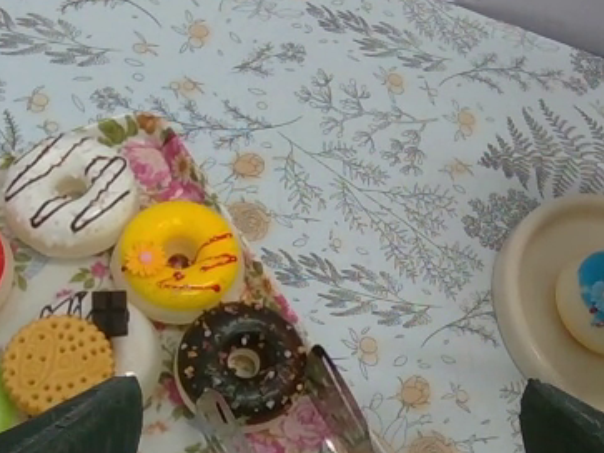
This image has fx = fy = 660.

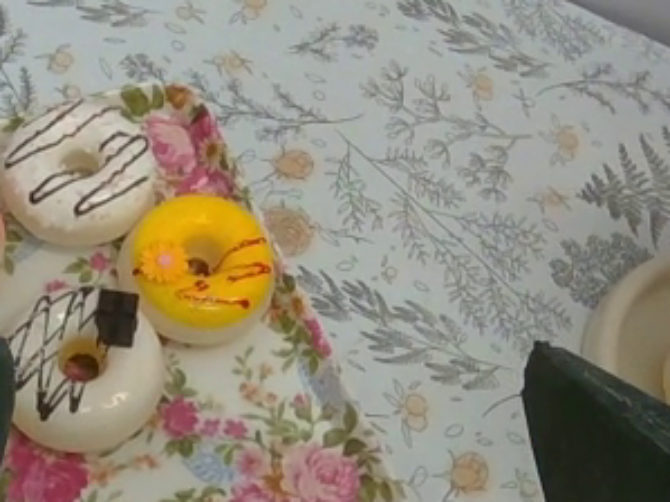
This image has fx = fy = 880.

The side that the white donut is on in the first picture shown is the left.
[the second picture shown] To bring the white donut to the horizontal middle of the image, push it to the right.
